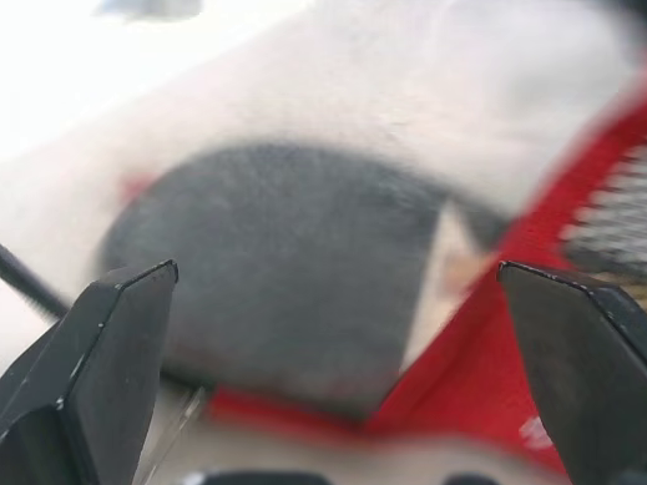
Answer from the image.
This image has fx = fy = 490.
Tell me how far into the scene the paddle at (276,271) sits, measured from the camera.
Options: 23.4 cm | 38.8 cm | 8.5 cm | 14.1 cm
23.4 cm
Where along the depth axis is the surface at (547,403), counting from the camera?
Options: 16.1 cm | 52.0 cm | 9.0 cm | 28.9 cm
9.0 cm
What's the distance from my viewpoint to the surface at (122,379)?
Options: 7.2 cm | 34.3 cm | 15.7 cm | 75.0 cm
7.2 cm
